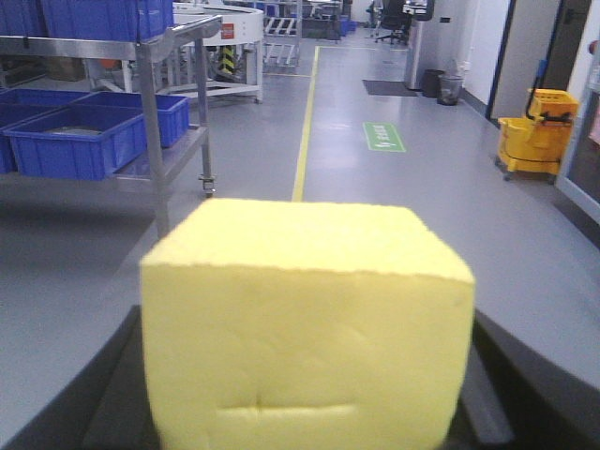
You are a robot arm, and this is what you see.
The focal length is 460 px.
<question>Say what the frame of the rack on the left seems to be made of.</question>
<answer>Metal</answer>
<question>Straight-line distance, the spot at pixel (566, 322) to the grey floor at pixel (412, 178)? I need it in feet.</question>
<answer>Around 4.4ft</answer>
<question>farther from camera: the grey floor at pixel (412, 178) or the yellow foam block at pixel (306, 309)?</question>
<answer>The grey floor</answer>
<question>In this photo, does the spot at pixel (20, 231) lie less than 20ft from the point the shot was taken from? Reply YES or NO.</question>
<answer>YES</answer>
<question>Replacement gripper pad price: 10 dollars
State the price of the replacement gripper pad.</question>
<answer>The replacement gripper pad costs 10 dollars.</answer>
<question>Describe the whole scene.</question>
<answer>A pale yellow block is held up close to the camera in an indoor work area with a smooth grey floor. Metal racks with blue bins stand on the left, and a yellow line runs along the floor into the background. On the right there is a yellow wheeled bucket near the wall.</answer>
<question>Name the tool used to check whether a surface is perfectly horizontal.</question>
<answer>A spirit level</answer>
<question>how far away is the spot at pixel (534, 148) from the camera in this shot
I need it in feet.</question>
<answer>Around 9.0ft</answer>
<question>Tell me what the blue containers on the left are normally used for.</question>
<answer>Storing and carrying items</answer>
